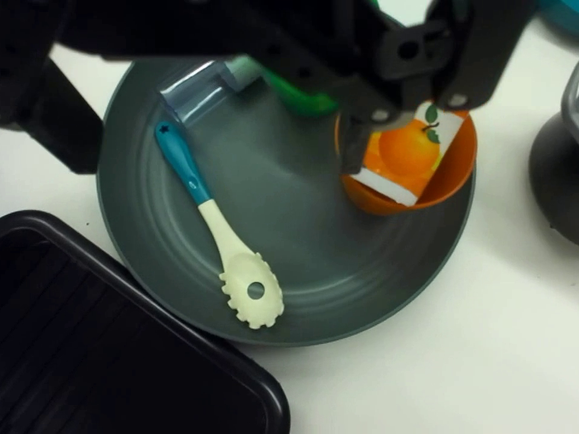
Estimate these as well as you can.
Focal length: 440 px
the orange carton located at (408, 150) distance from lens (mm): 219
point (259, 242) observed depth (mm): 312
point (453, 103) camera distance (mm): 107
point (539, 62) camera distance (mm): 339
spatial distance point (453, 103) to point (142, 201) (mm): 252
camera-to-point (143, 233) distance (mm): 302
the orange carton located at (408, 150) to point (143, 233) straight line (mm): 184
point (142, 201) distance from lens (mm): 313
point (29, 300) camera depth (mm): 314
